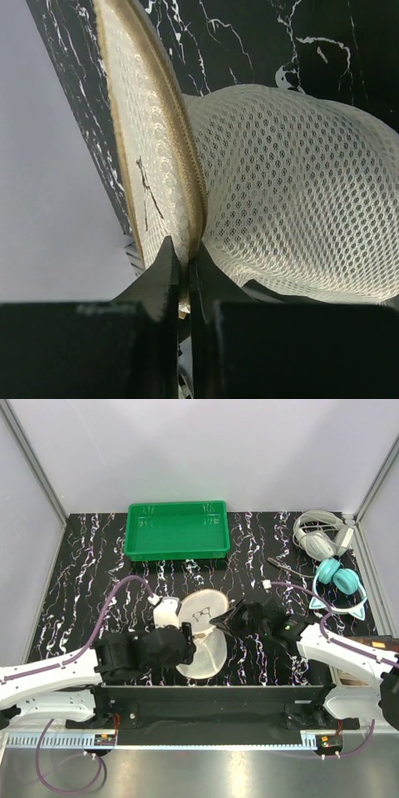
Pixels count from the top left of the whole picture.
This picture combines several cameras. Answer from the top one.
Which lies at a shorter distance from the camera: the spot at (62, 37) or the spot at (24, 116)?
the spot at (62, 37)
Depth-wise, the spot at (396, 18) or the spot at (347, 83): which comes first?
the spot at (396, 18)
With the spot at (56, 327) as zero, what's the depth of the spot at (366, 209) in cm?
approx. 14.4 cm
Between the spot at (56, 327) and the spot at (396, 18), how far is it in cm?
approx. 20.5 cm
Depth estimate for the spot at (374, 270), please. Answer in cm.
approx. 19.0 cm
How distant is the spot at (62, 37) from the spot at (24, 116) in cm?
approx. 18.7 cm
